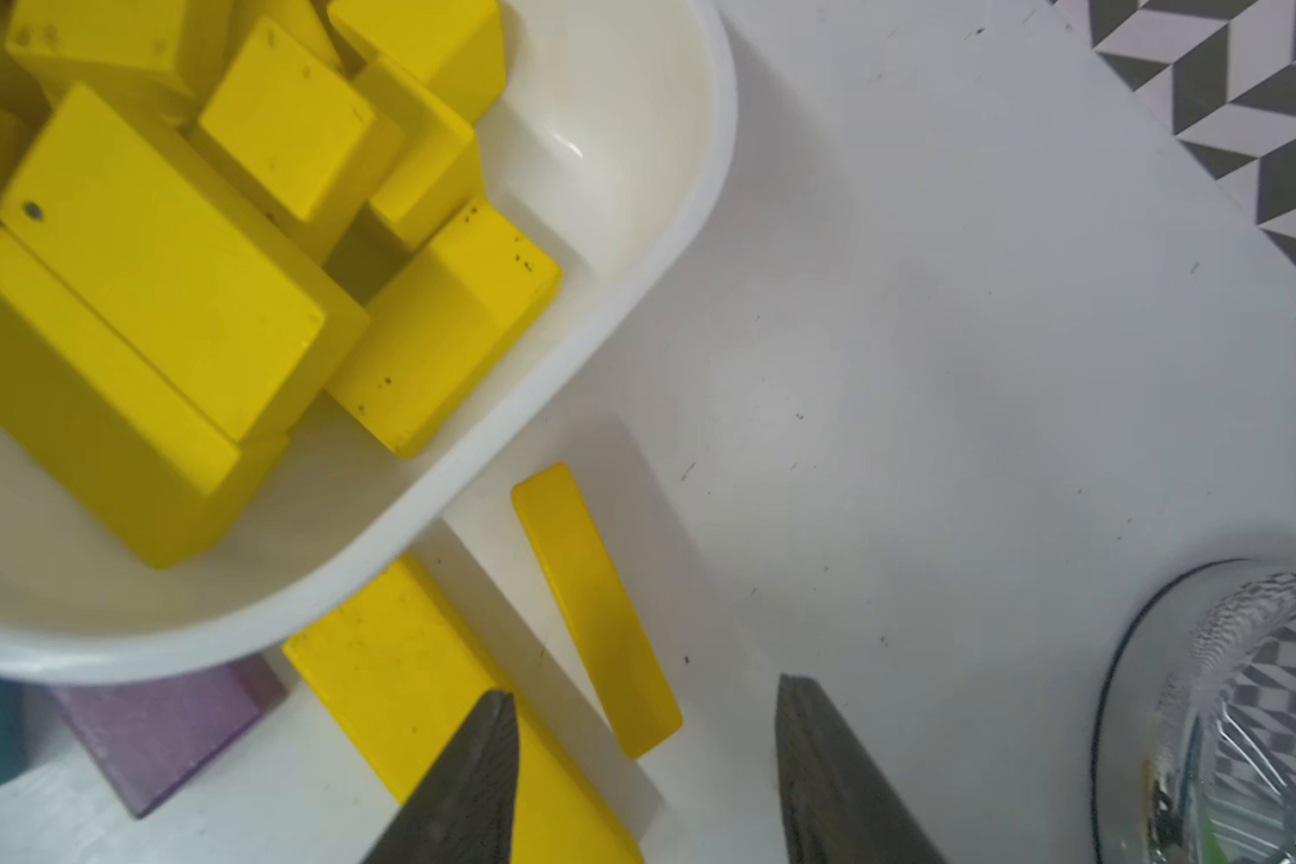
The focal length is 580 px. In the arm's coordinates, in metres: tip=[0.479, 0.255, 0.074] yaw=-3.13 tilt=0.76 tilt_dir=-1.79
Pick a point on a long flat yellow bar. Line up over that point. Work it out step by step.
Long flat yellow bar: at (403, 667)
Where the gripper would land: (586, 665)
Gap right in the picture: about -0.042 m
Gap up in the picture: about -0.001 m
Picture right, in the arm's axes = (cos(yaw), sin(yaw)) = (cos(-3.13), sin(-3.13)) = (-1.000, -0.012)
Picture up, in the arm's axes = (-sin(yaw), cos(yaw)) = (0.012, -1.000)
Move = gap right * picture right + gap up * picture up = -0.042 * (-1.000, -0.012) + (-0.001) * (0.012, -1.000) = (0.042, 0.002) m
Goal = tip + move = (0.479, 0.255) + (0.042, 0.002) = (0.521, 0.257) m
Distance to move = sqrt(0.042^2 + 0.002^2) = 0.042 m
Lined up already (within 0.02 m)? 0.042 >= 0.02, so no
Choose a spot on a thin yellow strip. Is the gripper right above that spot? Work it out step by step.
Thin yellow strip: at (592, 604)
Where the gripper would land: (586, 665)
Gap right in the picture: about 0.001 m
Gap up in the picture: about 0.013 m
Picture right, in the arm's axes = (cos(yaw), sin(yaw)) = (cos(-3.13), sin(-3.13)) = (-1.000, -0.012)
Picture up, in the arm's axes = (-sin(yaw), cos(yaw)) = (0.012, -1.000)
Move = gap right * picture right + gap up * picture up = 0.001 * (-1.000, -0.012) + 0.013 * (0.012, -1.000) = (-0.001, -0.013) m
Goal = tip + move = (0.479, 0.255) + (-0.001, -0.013) = (0.478, 0.242) m
Distance to move = sqrt((-0.001)^2 + (-0.013)^2) = 0.013 m
Lined up (within 0.02 m)? 0.013 < 0.02, so yes
